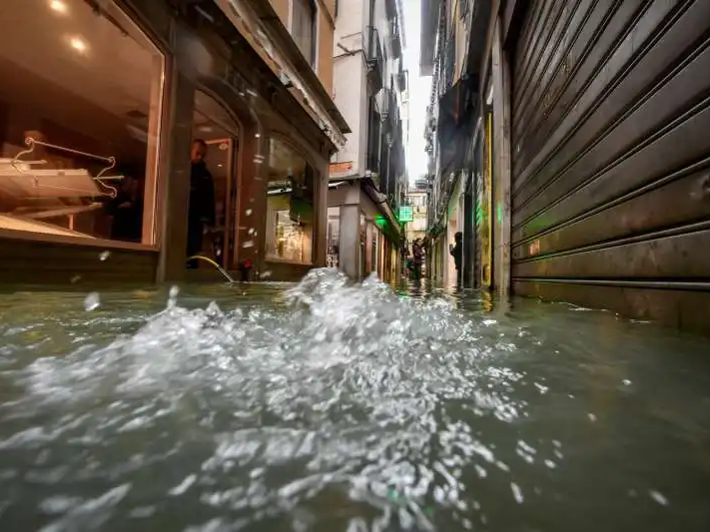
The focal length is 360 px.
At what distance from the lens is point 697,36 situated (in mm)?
1819

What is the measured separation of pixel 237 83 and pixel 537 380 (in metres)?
7.23

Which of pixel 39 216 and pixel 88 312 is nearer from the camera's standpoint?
pixel 88 312

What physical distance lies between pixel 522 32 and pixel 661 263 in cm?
496

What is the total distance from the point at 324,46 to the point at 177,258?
27.4 ft

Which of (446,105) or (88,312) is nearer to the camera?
(88,312)

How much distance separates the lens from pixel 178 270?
17.6ft

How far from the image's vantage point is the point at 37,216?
6429 mm

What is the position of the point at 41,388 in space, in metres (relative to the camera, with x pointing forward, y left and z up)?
(1.01, 0.89, -0.35)

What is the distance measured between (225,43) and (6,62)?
3973 mm

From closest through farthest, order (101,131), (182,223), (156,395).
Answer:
(156,395)
(182,223)
(101,131)

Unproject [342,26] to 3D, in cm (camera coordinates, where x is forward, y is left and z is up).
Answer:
(1473, 54, 992)

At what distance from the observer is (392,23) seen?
73.7 ft

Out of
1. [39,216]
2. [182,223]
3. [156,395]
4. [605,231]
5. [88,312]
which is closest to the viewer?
[156,395]

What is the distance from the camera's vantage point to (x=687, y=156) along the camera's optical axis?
1.89 m

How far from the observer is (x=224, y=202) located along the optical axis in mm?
9250

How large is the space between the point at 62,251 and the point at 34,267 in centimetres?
32

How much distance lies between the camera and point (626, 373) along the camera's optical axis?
1245mm

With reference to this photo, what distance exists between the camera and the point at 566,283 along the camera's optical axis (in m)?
3.58

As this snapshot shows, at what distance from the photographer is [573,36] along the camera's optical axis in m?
3.37

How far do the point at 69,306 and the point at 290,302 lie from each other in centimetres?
159

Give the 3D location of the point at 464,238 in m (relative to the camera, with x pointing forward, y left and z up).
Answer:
(11.99, -3.69, 0.94)

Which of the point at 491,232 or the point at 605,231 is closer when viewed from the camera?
the point at 605,231
